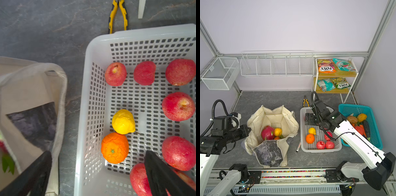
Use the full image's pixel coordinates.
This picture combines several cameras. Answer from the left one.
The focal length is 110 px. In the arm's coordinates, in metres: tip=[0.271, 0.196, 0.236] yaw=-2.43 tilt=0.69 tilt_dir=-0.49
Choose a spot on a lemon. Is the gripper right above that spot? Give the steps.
Lemon: at (123, 121)
Spot straight below the gripper: (117, 130)
Offset right in the image ≈ 0.015 m
Offset up in the image ≈ 0.019 m
Image right, in the arm's axes = (cos(yaw), sin(yaw)) = (cos(-2.43), sin(-2.43)) = (-0.757, -0.653)
Image up, in the arm's axes = (-sin(yaw), cos(yaw)) = (0.653, -0.757)
Move = offset right * image right + offset up * image up = 0.015 * (-0.757, -0.653) + 0.019 * (0.653, -0.757) = (0.001, -0.024) m
Goal = tip + move = (0.271, 0.196) + (0.001, -0.024) = (0.272, 0.172) m
Length of the move = sqrt(0.001^2 + (-0.024)^2) = 0.024 m
Lined up (within 0.02 m)? 0.024 >= 0.02, so no
